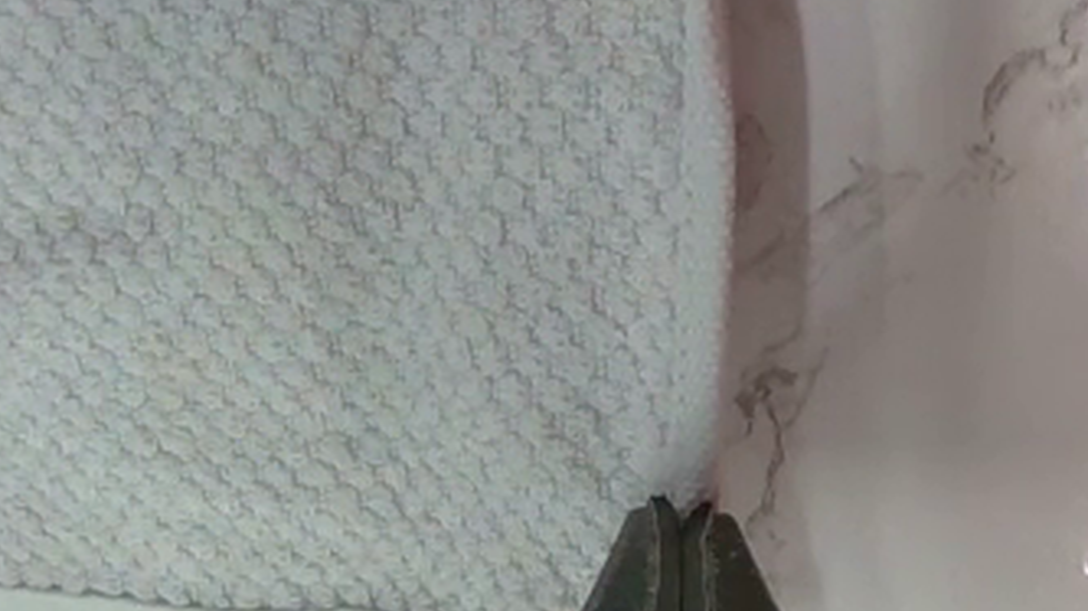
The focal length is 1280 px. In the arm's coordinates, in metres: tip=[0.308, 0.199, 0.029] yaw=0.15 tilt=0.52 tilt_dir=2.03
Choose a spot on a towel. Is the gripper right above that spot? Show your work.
Towel: pixel (194, 96)
Spot straight below the gripper: (700, 492)
Gap right in the image: about -0.058 m
Gap up in the image: about 0.049 m
Image right, in the arm's axes = (cos(yaw), sin(yaw)) = (cos(0.15), sin(0.15)) = (0.989, 0.149)
Image up, in the arm's axes = (-sin(yaw), cos(yaw)) = (-0.149, 0.989)
Move = gap right * image right + gap up * image up = -0.058 * (0.989, 0.149) + 0.049 * (-0.149, 0.989) = (-0.065, 0.040) m
New position = tip + move = (0.308, 0.199) + (-0.065, 0.040) = (0.243, 0.239) m
Length of the move = sqrt((-0.065)^2 + 0.040^2) = 0.076 m
Lined up (within 0.02 m)? 0.076 >= 0.02, so no
